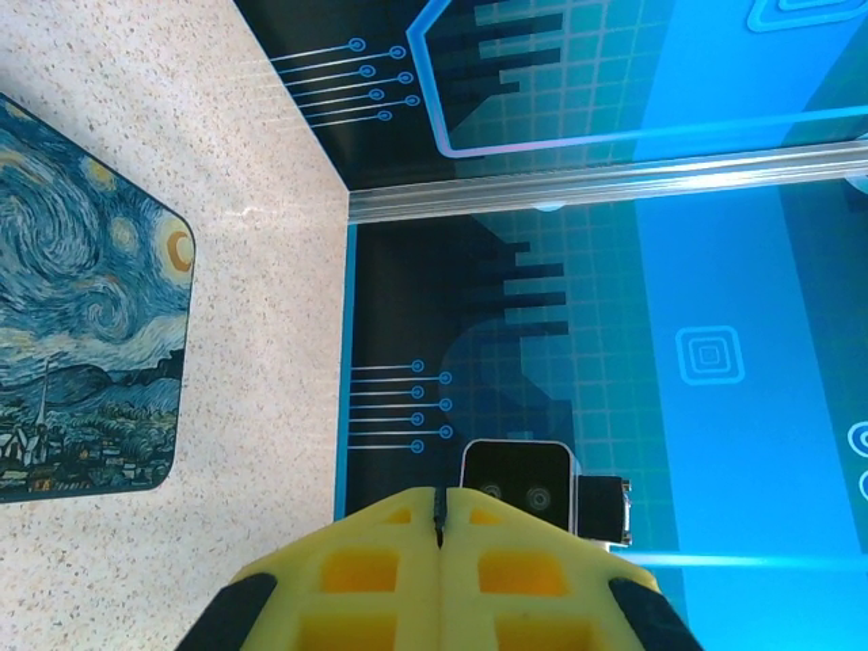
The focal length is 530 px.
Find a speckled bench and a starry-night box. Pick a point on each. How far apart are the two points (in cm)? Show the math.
Speckled bench: at (259, 339), depth ≈ 48.2 cm
Starry-night box: at (80, 311), depth ≈ 19.5 cm
Gap across the image ≈ 3.3 cm
Depth gap = 48.2 - 19.5 = 28.7 cm
Straight-line distance = √(gap across the image² + depth gap²) = √(3.3² + 28.7²) = 28.9 cm
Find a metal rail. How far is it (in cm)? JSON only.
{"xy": [680, 176], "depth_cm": 73.6}
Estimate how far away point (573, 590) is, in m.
0.06
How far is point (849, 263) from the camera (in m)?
0.68
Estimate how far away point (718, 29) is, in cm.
53.5
